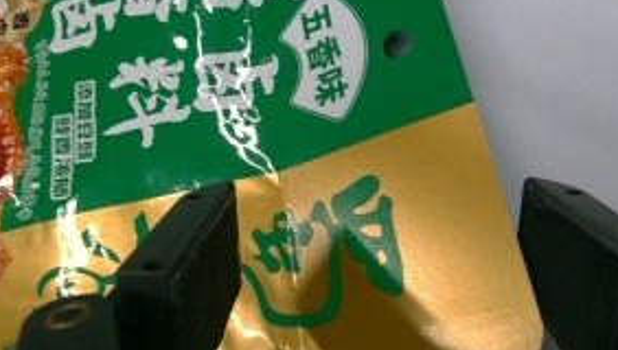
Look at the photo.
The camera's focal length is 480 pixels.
Input: In the actual world, the pouch near (237, 114) is how far from the point at (586, 235)?
Output: 9.3 centimetres
Input: does the point at (193, 252) sit further than 3 centimetres away from the lens
Output: yep
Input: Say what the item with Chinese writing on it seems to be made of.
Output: It seems to be made of glossy, flexible plastic film.
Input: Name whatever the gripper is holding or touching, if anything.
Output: Nothing clearly; a packet lies between its fingers
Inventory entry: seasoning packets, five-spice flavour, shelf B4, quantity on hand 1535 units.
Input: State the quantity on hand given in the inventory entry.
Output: 1535 units
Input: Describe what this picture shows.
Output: A shiny green and gold food packet with Chinese lettering lies on a pale grey surface, with two black gripper fingers at the bottom and right of the view.
